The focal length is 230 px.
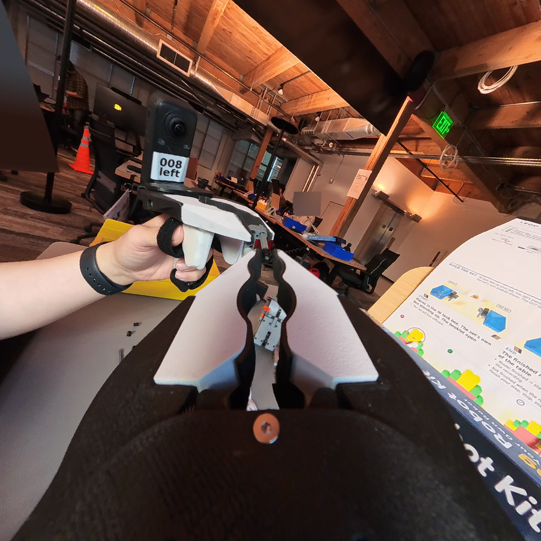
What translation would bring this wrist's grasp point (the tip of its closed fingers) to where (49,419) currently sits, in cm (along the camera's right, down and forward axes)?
(-26.4, 19.2, 11.9)

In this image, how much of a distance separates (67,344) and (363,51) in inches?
146.05

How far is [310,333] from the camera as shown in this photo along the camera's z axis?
78 mm

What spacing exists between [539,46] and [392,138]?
139.9cm

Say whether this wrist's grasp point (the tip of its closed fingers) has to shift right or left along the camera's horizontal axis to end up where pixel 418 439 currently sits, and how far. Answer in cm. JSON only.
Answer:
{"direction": "right", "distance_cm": 3.5}

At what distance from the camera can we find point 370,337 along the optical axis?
7.6cm

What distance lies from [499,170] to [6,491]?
6.852 metres

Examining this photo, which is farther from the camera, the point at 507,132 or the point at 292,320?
the point at 507,132

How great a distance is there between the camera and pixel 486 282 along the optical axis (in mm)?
366

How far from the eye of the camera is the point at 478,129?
3827 millimetres

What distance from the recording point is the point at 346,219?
3.665 meters

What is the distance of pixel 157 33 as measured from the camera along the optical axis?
473.1 cm

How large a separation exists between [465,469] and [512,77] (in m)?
4.722

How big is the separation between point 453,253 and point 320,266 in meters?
3.079

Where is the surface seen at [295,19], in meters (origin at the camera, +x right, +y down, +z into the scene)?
(0.247, -2.483, 2.248)

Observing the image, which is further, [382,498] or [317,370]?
[317,370]

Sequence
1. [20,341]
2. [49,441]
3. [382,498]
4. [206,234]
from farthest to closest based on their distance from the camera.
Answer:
[20,341] → [49,441] → [206,234] → [382,498]

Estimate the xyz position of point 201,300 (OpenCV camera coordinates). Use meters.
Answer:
(-0.028, 0.012, 0.093)

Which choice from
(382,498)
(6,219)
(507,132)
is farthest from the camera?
(507,132)

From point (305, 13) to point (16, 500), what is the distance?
11.425 ft

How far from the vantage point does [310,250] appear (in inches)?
103.19

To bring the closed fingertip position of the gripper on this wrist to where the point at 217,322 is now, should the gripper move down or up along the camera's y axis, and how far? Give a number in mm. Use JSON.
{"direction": "down", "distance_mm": 32}

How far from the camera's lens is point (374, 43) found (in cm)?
260.4

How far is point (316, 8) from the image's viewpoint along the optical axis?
226.3cm

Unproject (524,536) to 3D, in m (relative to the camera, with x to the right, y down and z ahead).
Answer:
(0.203, 0.212, 0.181)

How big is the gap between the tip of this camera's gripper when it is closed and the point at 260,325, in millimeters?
415

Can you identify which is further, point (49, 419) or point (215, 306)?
point (49, 419)
